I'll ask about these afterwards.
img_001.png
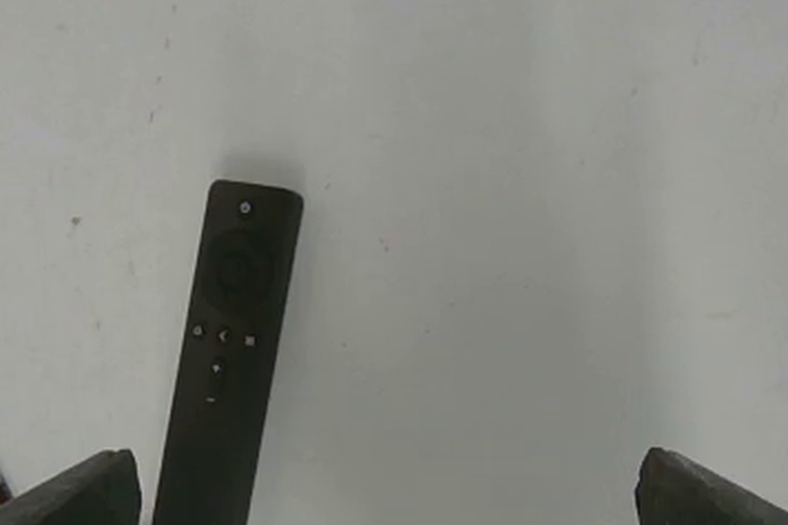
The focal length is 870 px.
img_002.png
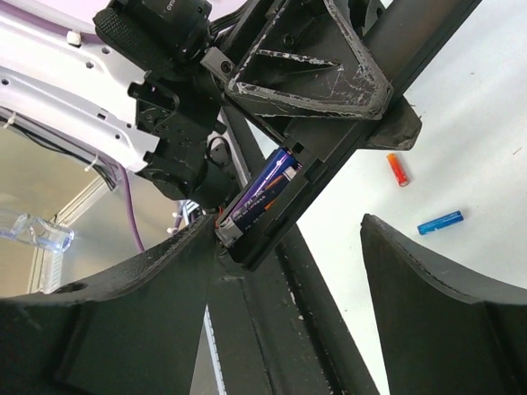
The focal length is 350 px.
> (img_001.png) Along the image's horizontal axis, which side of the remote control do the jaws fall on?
right
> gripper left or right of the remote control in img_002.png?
left
